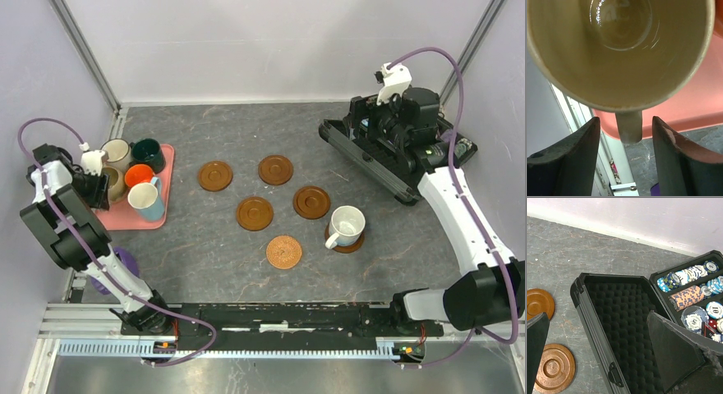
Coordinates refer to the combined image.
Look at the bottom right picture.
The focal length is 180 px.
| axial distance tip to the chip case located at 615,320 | 3.4 inches |
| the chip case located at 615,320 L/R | right |
